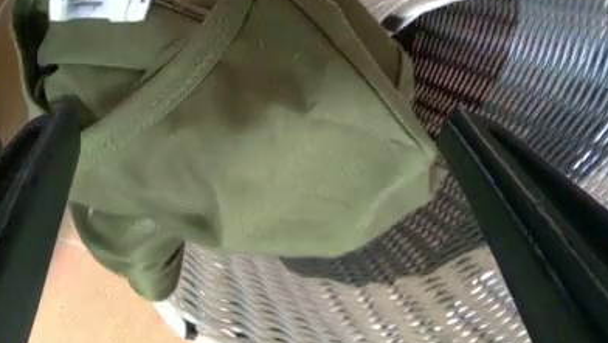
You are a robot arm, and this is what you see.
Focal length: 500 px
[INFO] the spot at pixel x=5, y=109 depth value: 22.5 inches
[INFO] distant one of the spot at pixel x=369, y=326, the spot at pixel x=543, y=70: the spot at pixel x=543, y=70
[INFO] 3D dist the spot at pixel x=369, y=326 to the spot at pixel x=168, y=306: 7.5 inches
